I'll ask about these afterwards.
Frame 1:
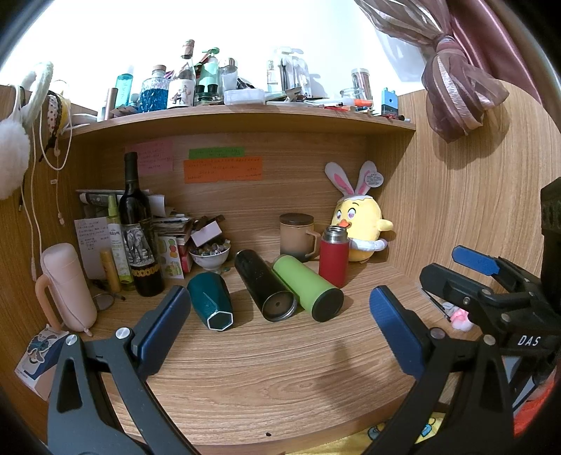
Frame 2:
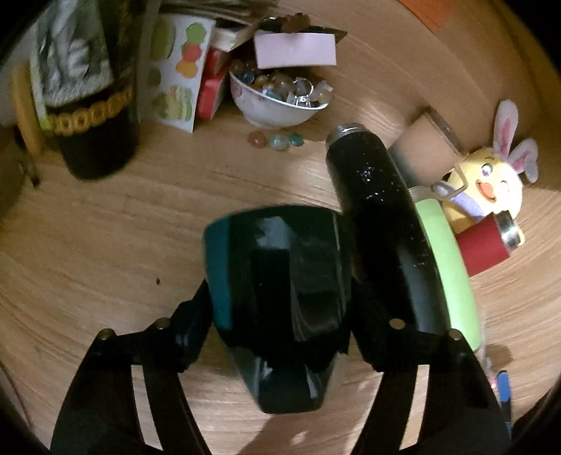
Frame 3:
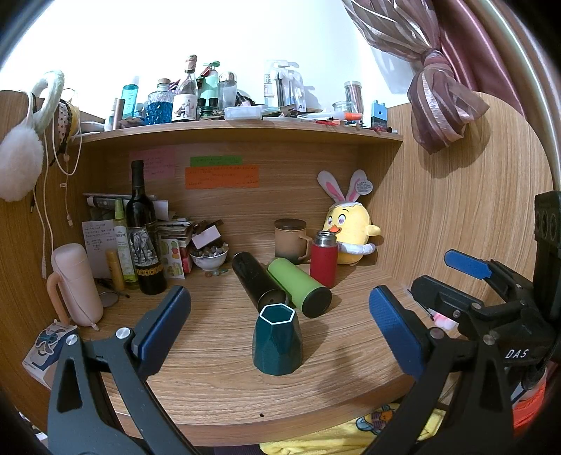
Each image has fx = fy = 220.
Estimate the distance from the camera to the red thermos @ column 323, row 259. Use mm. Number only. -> 456
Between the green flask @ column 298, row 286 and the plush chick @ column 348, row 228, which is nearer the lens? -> green flask
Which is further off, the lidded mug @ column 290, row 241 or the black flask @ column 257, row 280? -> lidded mug
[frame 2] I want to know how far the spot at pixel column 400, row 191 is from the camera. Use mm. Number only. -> 151
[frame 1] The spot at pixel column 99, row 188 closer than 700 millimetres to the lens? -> yes
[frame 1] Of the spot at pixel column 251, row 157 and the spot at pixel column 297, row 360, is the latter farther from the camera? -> no
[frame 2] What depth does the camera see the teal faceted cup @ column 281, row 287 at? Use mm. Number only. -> 73
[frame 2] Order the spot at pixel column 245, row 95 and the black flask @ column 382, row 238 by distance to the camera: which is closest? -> black flask @ column 382, row 238
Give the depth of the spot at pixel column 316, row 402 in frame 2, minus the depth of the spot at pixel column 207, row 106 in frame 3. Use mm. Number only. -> -320
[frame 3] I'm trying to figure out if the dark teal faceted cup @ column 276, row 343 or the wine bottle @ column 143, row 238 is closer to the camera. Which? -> dark teal faceted cup
